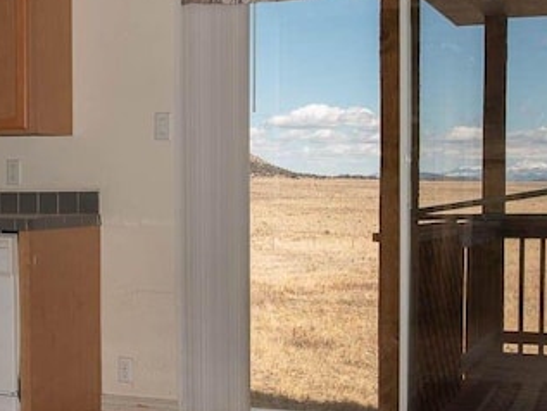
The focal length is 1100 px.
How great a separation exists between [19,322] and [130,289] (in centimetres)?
66

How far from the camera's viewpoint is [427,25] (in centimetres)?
459

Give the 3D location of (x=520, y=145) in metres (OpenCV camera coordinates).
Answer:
(0.98, -0.24, 4.46)

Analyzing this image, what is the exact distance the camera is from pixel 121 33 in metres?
5.03

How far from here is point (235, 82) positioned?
478 cm

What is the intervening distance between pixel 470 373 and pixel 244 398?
978 millimetres

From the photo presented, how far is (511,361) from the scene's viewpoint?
4513mm

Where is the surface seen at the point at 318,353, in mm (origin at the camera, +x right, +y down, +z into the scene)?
(195, 645, 4824)

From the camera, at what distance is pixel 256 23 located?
4855 mm

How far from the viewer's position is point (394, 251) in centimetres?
464

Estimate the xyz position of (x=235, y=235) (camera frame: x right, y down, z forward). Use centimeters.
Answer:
(-17, 13, 479)

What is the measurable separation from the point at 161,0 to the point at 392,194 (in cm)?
137

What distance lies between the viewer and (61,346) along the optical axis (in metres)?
4.77

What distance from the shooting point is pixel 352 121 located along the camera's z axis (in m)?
4.73

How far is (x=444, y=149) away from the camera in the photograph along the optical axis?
15.0ft

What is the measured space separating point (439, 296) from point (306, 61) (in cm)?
115

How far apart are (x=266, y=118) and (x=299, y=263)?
65 cm

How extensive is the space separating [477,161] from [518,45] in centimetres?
48
